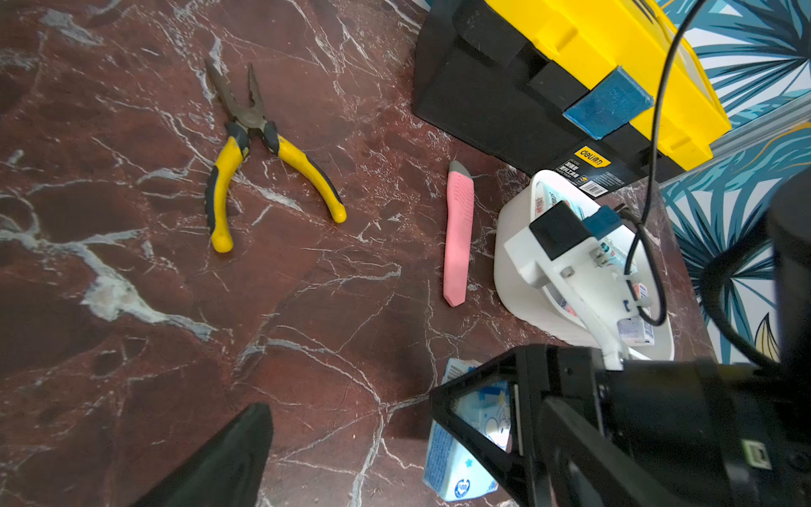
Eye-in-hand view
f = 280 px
hand-frame displacement to the light-blue tissue pack:
0.030 m to the right / 0.103 m down / 0.034 m forward
gap fingertips the pink utility knife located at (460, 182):
0.265 m
